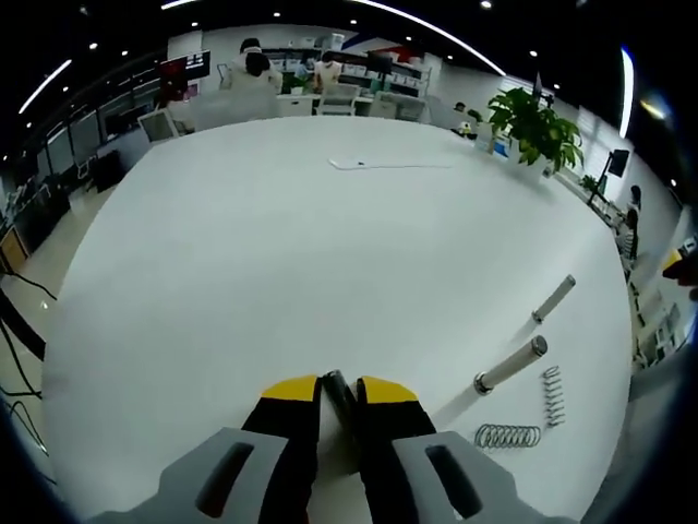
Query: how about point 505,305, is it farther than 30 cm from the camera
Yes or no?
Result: No.
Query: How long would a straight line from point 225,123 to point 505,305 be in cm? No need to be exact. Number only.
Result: 112
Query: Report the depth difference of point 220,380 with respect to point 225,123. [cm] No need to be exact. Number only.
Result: -64
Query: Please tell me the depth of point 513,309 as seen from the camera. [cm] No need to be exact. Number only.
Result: 17
